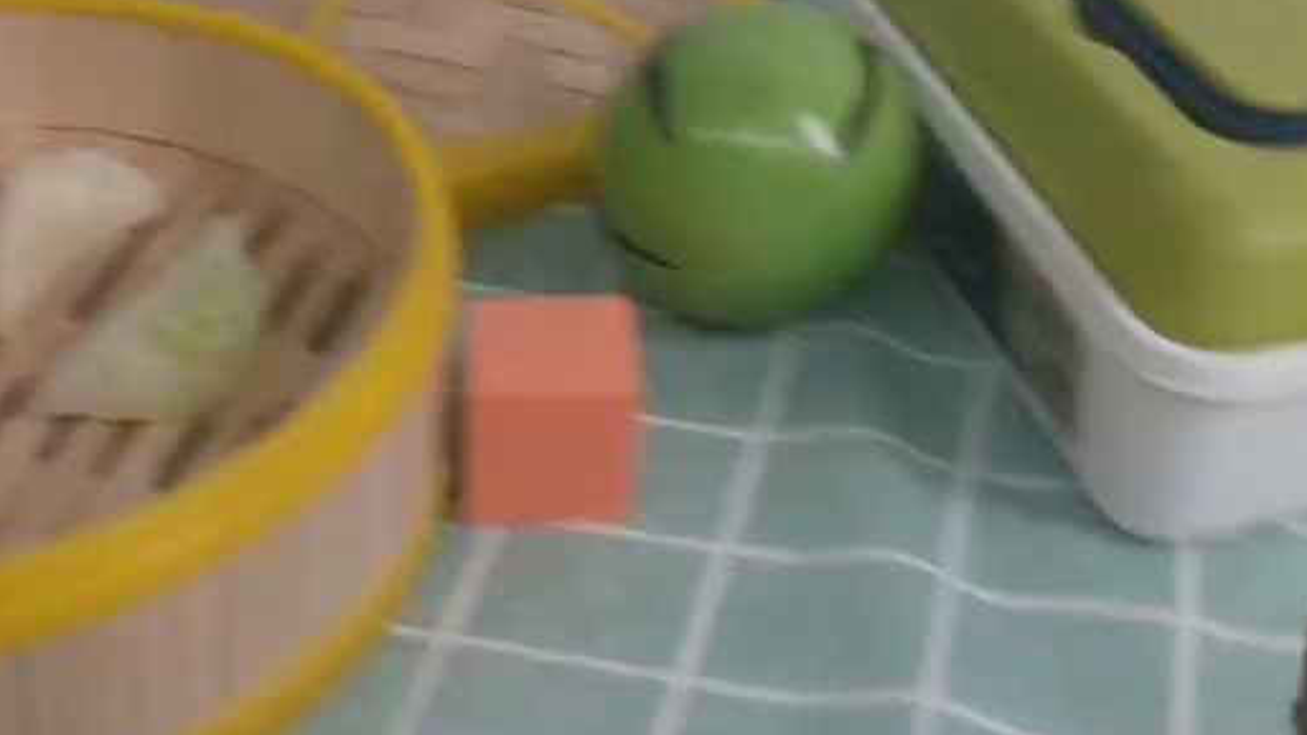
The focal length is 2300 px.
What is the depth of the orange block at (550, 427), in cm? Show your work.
Real size ≈ 4.7 cm
Endpoints: (550, 298), (550, 522)
Size in the image = 522 - 298 = 224 px
Distance = focal length · real size / size in the image = 2300 · 4.7 / 224 = 48.3 cm
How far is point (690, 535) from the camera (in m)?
0.483
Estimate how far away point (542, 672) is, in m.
0.448
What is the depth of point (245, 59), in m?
0.533
